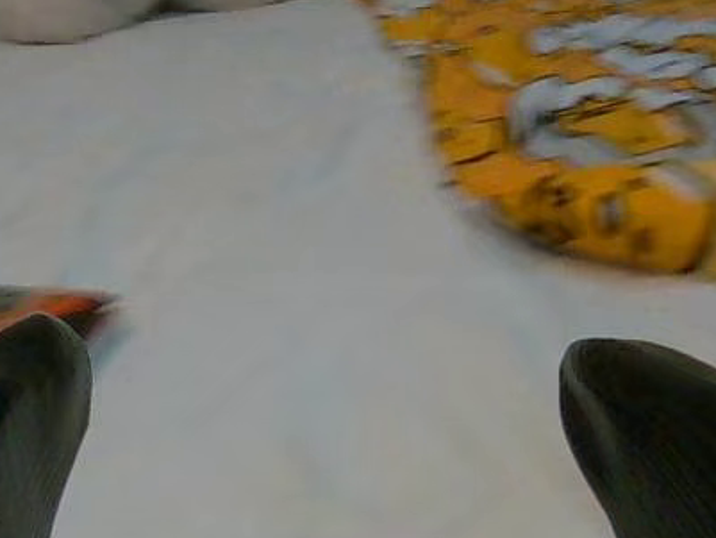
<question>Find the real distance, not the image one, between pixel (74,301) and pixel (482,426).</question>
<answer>213 mm</answer>
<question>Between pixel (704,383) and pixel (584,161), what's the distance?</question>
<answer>457 mm</answer>
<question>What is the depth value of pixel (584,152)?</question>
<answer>532 mm</answer>
